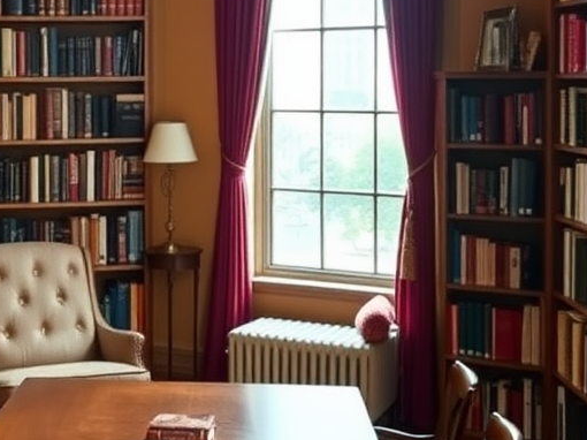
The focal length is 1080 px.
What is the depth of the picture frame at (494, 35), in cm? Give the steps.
Endpoints: (499, 8), (496, 70)
True size ≈ 27.2 cm
Size in pixels = √((499 - 496)² + (70 - 8)²) = 62 px
Distance = focal length × true size / size in pixels = 1080 × 27.2 / 62 = 473.8 cm
